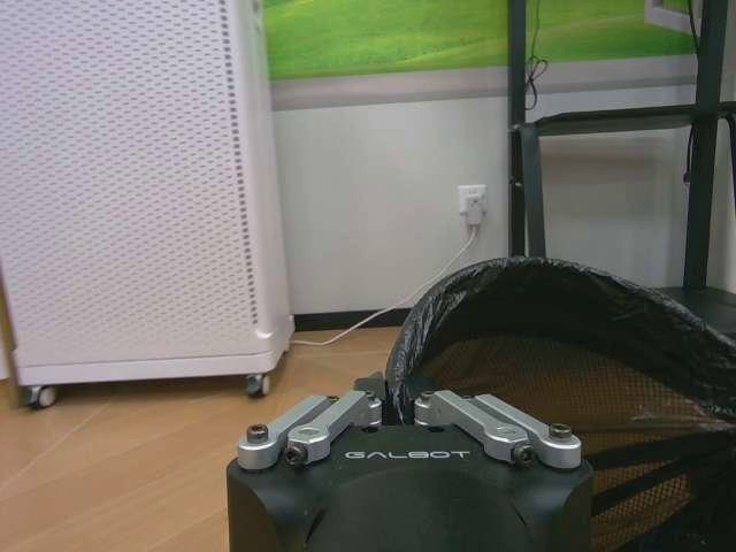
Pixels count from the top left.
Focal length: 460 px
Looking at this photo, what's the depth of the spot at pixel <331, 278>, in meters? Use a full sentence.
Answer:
As far as I can tell, the spot at pixel <331, 278> is 1.44 m from the camera.
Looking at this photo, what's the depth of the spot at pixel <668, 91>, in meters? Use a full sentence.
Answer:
As far as I can tell, the spot at pixel <668, 91> is 1.33 m from the camera.
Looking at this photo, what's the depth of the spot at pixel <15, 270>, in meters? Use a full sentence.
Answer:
As far as I can tell, the spot at pixel <15, 270> is 0.93 m from the camera.
